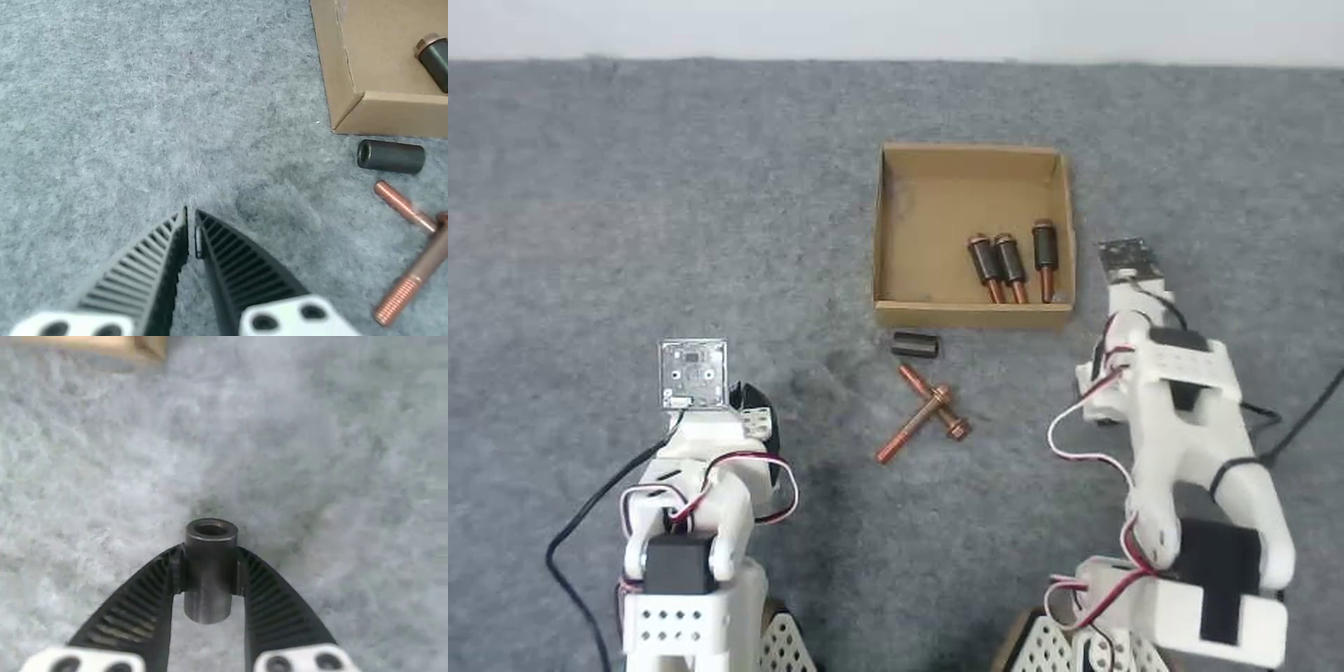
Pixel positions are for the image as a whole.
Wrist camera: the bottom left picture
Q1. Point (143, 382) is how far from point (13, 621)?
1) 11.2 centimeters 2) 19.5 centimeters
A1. 1

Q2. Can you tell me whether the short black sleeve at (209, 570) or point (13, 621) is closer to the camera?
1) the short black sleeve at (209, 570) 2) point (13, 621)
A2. 1

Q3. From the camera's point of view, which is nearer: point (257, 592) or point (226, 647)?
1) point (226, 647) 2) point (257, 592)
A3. 2

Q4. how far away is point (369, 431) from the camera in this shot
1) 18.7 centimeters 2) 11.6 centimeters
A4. 2

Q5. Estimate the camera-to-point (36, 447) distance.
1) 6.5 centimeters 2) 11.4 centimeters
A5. 2

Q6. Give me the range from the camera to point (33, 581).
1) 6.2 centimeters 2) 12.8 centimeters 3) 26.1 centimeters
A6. 2

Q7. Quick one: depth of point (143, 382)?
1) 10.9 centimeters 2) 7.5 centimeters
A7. 1

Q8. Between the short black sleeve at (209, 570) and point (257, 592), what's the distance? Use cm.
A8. 1.9 centimeters.

